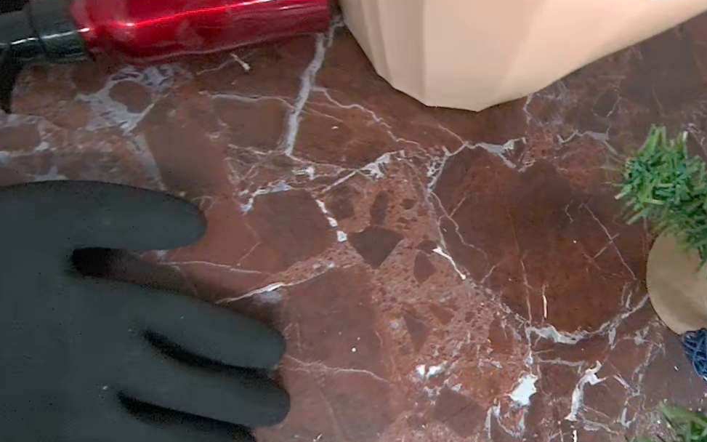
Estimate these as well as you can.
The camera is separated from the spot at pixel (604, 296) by 0.321 metres.
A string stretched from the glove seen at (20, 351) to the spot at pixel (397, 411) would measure 0.180 metres.
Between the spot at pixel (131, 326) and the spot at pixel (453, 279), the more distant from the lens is the spot at pixel (453, 279).
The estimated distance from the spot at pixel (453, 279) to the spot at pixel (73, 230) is 0.197 metres.
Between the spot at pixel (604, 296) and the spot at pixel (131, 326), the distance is 0.284 metres.
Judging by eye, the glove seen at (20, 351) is 0.243 metres from the camera.
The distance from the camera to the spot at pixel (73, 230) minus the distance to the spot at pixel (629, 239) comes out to -0.078 metres.
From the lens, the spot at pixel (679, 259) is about 0.301 metres away.
